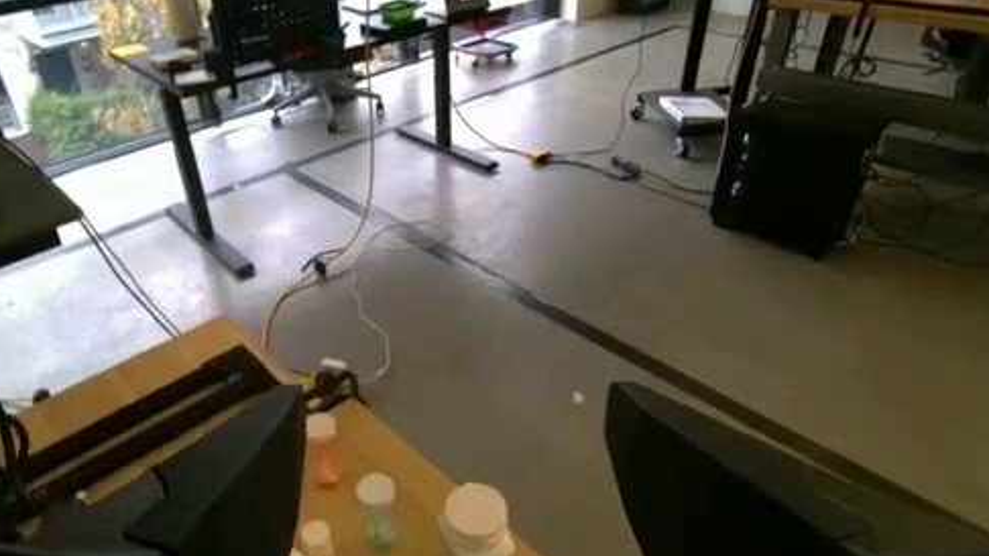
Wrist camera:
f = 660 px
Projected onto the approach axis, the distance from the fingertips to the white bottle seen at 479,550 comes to 23.0 cm.
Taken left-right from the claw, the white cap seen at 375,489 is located 3.2 cm to the left.
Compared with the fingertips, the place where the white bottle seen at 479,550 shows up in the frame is lower.
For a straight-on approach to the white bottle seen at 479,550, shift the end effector 3.5 cm to the right and 23.4 cm down.
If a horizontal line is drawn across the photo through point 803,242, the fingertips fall below it.
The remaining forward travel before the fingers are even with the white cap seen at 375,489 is 28.4 cm.
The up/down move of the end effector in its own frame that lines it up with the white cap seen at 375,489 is 22.9 cm down.
